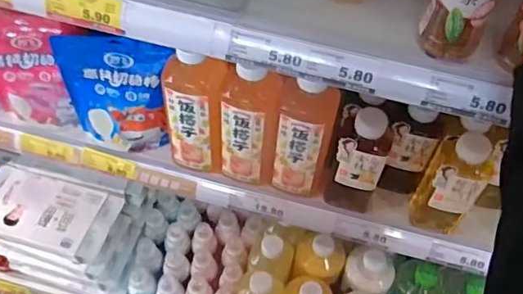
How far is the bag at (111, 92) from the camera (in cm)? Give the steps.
Opposite edges: (51, 51), (173, 51)
Real span ≈ 18.0 cm
Apparent span = 173 - 51 = 122 px
Focal length ≈ 520 px
Depth = focal length · real span / apparent span = 520 · 18.0 / 122 = 76.7 cm
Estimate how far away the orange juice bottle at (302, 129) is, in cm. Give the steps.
Opposite edges: (313, 78), (296, 196)
Real span ≈ 16.6 cm
Apparent span = √((313 - 296)² + (196 - 78)²) = 119 px
Depth = focal length · real span / apparent span = 520 · 16.6 / 119 = 72.5 cm
